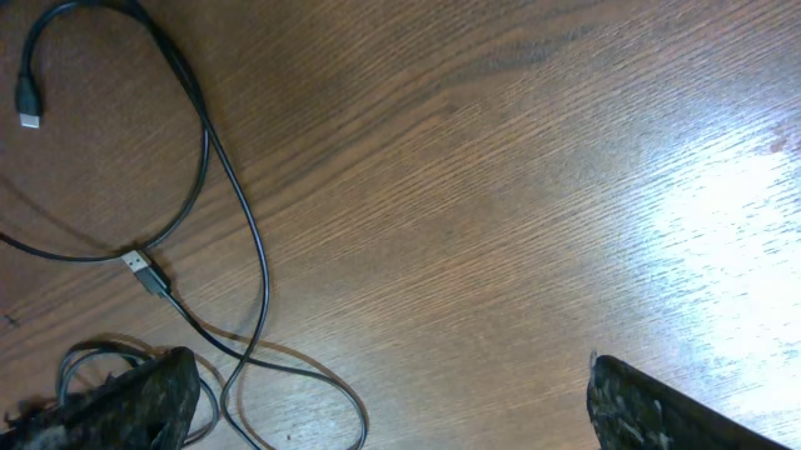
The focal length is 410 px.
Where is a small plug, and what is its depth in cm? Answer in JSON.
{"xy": [26, 99], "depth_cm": 21.3}
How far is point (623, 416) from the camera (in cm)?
8.1
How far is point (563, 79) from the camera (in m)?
0.18
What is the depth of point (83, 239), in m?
0.25
